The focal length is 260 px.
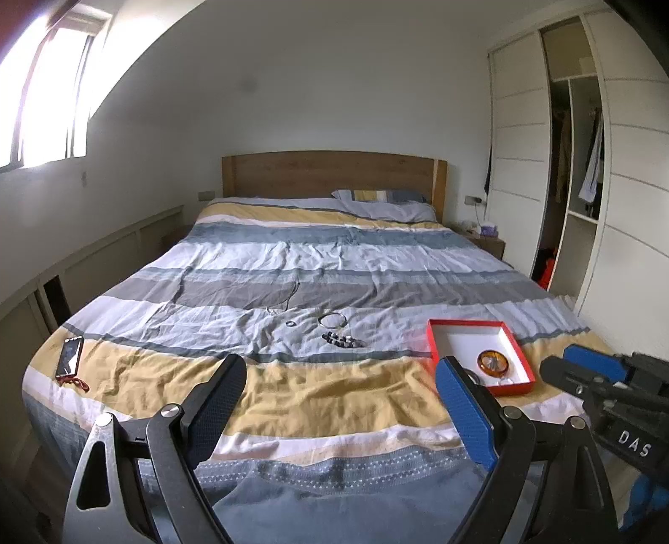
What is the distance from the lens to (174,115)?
5.444 feet

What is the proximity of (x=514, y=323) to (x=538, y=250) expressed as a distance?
1337 mm

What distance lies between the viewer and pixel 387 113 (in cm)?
182.4

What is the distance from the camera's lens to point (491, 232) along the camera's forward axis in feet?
6.336

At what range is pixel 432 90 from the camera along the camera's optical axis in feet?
5.687

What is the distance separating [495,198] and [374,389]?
223.2cm

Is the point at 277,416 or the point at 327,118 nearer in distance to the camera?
the point at 277,416

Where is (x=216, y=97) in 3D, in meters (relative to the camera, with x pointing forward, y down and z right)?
(1.698, -1.519, -1.022)

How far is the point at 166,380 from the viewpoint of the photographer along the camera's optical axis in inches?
15.28

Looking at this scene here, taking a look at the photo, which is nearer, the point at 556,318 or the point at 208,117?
the point at 556,318

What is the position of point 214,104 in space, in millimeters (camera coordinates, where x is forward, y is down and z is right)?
(1723, -1449, -1030)

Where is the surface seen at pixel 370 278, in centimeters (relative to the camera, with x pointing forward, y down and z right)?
(85.7, 2.0, 11.9)

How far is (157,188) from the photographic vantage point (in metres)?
1.633

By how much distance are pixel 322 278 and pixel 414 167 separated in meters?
1.558

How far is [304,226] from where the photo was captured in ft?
4.952

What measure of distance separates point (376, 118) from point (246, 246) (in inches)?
60.03

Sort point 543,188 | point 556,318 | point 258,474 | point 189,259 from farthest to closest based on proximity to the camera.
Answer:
point 543,188, point 189,259, point 556,318, point 258,474

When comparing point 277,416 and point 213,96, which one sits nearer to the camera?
point 277,416

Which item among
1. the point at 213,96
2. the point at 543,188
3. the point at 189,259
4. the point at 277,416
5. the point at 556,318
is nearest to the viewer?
the point at 277,416

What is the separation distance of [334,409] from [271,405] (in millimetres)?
100

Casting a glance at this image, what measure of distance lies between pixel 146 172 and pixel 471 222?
8.970 feet

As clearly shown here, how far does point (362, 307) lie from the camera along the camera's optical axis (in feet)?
2.224

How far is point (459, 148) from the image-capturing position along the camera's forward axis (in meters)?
1.916
